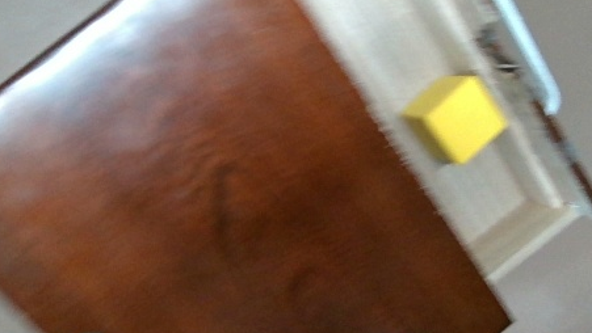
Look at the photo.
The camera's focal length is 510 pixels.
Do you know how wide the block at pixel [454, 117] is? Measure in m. 0.062 m
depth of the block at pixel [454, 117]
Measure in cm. 38.5 cm
